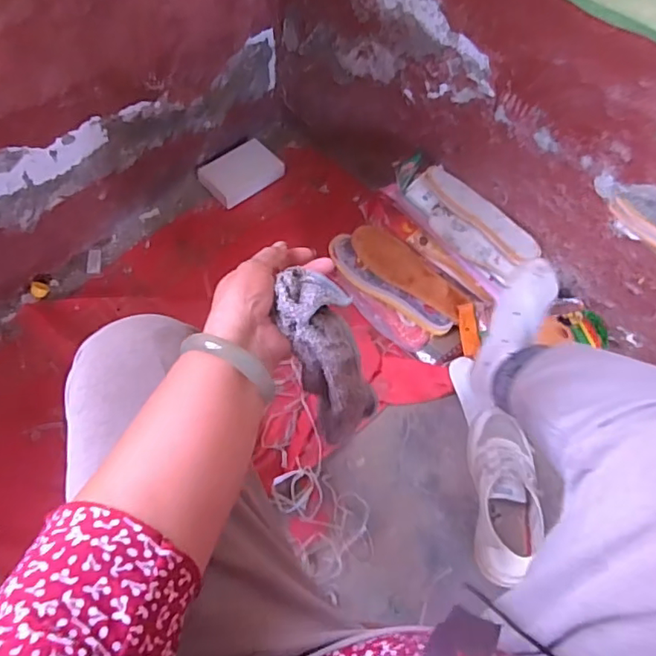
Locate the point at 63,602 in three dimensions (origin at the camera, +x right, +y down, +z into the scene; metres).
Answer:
(-0.127, 0.130, 0.273)

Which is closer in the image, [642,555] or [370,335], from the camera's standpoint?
[642,555]

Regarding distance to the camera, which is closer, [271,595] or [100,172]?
[271,595]

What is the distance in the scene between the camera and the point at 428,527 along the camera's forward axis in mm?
868

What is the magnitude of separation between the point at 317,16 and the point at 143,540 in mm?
938

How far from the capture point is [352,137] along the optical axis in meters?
1.115

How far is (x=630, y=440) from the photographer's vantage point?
1.447 ft

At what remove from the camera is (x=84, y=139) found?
85.4 centimetres

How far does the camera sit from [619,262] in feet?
2.846

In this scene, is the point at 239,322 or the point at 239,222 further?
the point at 239,222

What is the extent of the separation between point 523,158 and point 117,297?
743mm

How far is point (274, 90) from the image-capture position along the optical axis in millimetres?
1143

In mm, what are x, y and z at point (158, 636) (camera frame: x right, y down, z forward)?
(-87, 156, 295)

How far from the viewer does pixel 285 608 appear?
0.420 meters

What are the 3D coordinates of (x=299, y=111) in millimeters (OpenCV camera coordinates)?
(-63, -476, 1157)

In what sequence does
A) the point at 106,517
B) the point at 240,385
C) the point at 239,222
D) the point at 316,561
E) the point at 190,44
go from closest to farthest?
1. the point at 106,517
2. the point at 240,385
3. the point at 316,561
4. the point at 190,44
5. the point at 239,222

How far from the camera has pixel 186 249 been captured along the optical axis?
3.445 ft

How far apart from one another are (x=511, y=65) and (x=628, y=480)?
1.939ft

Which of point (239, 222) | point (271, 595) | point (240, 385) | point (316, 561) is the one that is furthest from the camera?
point (239, 222)

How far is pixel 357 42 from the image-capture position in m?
0.921

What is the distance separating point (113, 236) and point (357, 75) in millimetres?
560

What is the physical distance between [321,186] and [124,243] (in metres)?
0.419

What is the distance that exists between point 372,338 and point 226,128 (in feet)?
1.807
